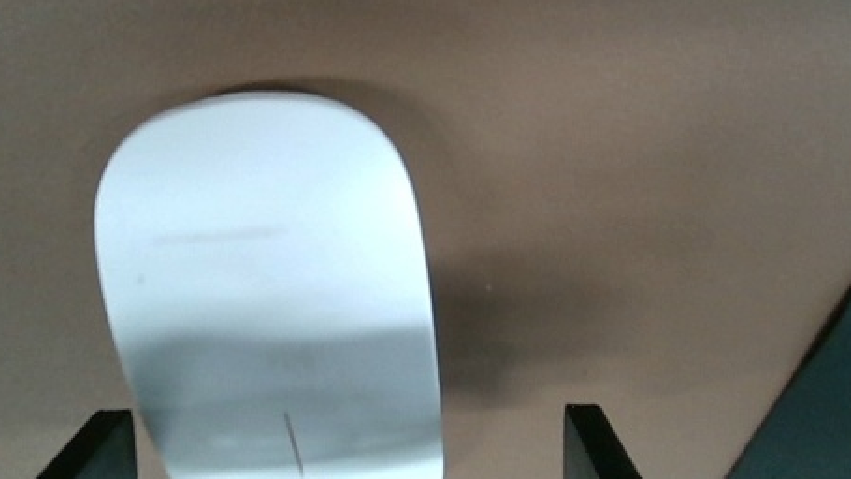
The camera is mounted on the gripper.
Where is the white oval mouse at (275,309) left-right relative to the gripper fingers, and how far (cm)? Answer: Left: 1.3 centimetres
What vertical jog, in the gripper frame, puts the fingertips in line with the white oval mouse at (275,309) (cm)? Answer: Up: 3.4 centimetres
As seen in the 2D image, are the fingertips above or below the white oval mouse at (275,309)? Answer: Below
